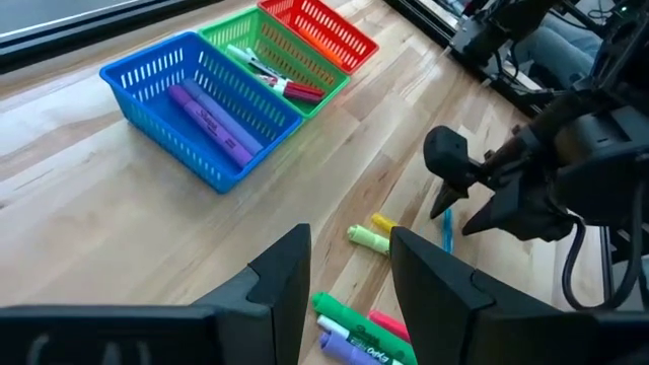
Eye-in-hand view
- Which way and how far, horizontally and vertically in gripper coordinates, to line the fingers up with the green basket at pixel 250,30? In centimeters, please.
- left 11.0 centimeters, up 9.9 centimeters
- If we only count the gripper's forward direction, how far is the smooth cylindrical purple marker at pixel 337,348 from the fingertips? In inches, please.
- 4.8 inches
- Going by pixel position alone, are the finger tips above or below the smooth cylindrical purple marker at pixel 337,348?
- above
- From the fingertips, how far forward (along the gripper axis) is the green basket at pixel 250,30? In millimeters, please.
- 372 millimeters
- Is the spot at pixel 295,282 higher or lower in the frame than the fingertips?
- lower
